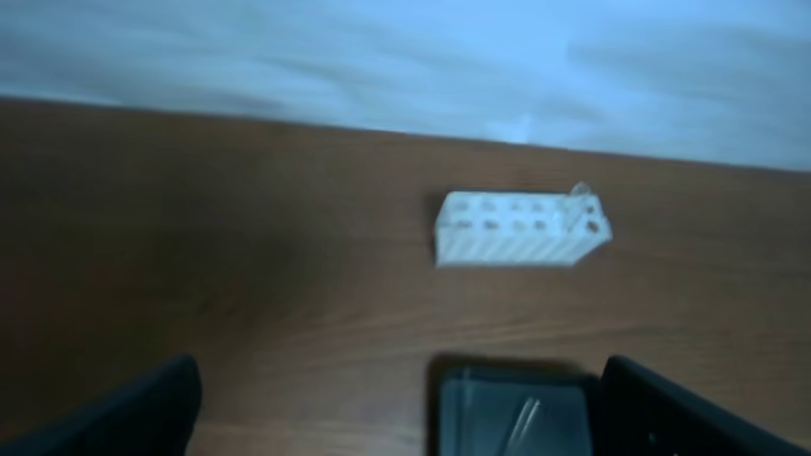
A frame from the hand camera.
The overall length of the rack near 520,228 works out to 19.7cm.
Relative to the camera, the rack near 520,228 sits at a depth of 45.0cm.
